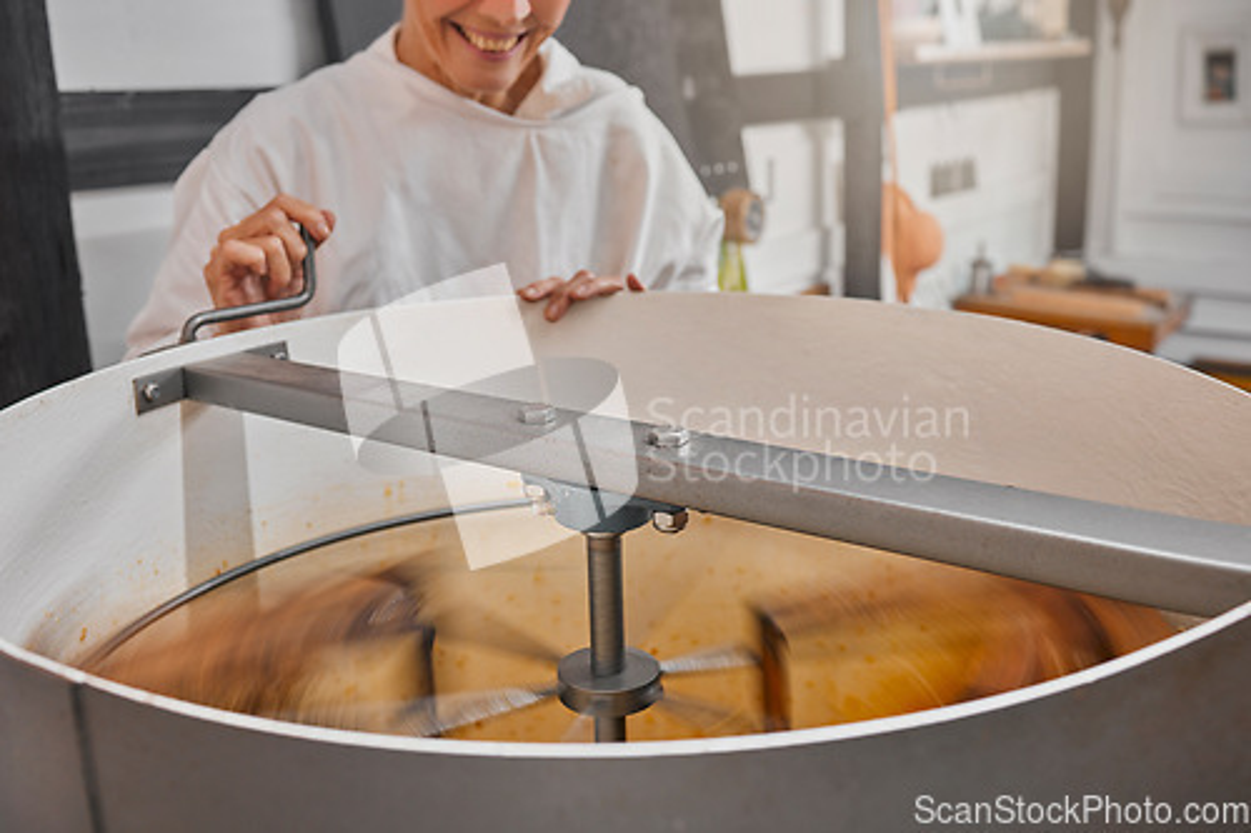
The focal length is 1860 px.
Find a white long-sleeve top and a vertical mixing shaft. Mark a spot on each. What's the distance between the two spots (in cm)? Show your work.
White long-sleeve top: at (444, 186), depth ≈ 213.3 cm
Vertical mixing shaft: at (606, 621), depth ≈ 131.8 cm
Difference in the image plane ≈ 45.4 cm
Depth difference = 213.3 − 131.8 = 81.5 cm
Total distance = √(difference in the image plane² + depth difference²) = √(45.4² + 81.5²) = 93.3 cm
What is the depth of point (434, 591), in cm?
144.5
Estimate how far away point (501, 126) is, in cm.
214.8
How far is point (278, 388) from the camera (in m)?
1.30
